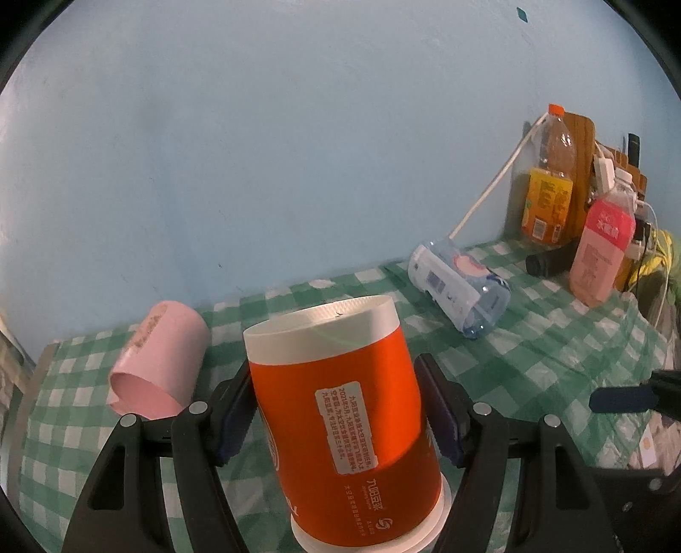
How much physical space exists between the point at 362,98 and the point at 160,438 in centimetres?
32.0

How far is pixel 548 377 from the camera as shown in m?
0.17

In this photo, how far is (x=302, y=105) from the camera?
221 mm

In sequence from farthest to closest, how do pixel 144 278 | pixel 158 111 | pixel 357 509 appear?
pixel 144 278 → pixel 158 111 → pixel 357 509

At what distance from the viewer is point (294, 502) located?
0.243 feet

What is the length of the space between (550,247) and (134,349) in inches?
21.54

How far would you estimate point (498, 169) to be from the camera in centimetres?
32.8

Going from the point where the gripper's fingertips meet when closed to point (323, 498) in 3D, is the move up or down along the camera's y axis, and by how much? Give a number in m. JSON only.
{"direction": "down", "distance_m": 0.039}

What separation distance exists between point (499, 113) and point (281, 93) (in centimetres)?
31.7

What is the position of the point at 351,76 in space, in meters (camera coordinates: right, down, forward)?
(0.014, -0.226, 0.214)

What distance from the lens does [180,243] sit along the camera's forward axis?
0.26 m

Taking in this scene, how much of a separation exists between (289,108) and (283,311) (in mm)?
220

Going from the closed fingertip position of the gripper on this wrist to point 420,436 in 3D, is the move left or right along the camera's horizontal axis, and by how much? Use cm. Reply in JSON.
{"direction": "right", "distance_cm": 3.0}

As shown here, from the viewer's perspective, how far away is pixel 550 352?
195 millimetres

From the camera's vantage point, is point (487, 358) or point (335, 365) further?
point (487, 358)

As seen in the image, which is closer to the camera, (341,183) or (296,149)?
(296,149)

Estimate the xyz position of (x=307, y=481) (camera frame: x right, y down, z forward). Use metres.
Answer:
(-0.011, 0.067, 0.071)

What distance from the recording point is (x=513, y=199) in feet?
1.21

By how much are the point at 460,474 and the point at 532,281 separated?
28.9cm

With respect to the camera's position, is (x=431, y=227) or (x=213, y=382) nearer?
(x=213, y=382)

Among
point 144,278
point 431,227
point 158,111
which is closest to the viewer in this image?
point 158,111

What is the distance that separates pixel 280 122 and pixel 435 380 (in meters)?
0.26

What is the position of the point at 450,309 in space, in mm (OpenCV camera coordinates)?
(102, 21, 222)

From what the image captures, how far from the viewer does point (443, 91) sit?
24.3cm

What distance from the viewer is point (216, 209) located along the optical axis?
0.829ft

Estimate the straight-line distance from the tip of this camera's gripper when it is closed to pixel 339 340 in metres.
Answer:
0.06

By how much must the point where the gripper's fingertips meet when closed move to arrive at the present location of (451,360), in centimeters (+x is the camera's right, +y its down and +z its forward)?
(10.2, 3.2, 8.2)
